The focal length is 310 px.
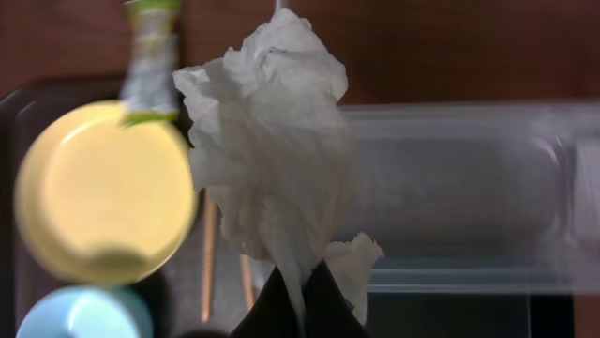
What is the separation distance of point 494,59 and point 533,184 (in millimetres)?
136

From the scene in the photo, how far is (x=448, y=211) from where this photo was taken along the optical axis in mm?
312

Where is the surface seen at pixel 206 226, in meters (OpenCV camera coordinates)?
(-0.095, 0.062, 0.321)

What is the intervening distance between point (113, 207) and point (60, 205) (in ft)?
0.188

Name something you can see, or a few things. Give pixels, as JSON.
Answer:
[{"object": "clear container", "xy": [458, 188]}, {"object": "crumpled white tissue", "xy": [272, 141]}]

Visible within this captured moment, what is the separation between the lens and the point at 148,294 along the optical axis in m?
0.321

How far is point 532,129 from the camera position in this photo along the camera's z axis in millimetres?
313

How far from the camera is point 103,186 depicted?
0.324 meters

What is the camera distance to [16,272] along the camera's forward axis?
0.328 m

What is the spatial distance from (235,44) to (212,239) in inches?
8.29

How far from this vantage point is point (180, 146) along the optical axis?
0.317m

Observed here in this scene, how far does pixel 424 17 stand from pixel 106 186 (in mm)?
386

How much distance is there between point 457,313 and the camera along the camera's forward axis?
30.8 centimetres

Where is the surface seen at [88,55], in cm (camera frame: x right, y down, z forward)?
(-23.2, -12.4, 33.5)

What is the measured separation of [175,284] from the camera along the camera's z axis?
0.321 m
